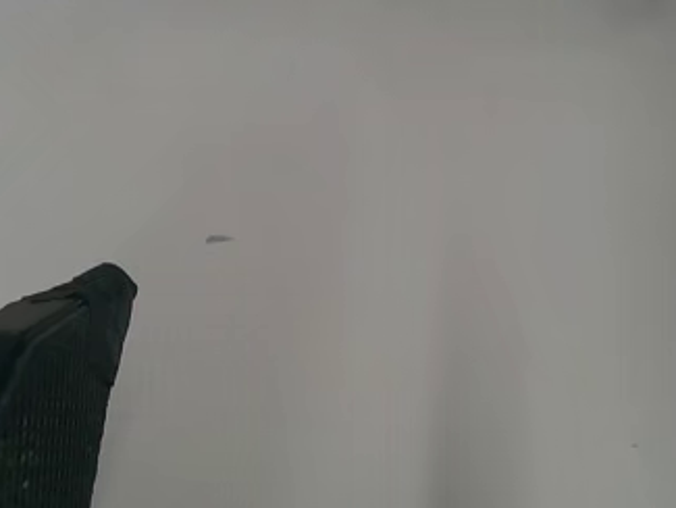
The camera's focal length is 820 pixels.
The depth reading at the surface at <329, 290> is 21 centimeters.
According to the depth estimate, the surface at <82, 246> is 20 centimeters from the camera.
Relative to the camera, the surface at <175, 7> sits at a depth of 27 centimeters.
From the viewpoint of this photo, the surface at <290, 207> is 22 centimeters away.
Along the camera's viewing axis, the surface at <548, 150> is 24 centimeters out.
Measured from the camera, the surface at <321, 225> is 22 centimeters away.
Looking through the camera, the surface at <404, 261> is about 21 centimeters away.
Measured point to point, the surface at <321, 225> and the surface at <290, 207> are 1 centimeter apart.
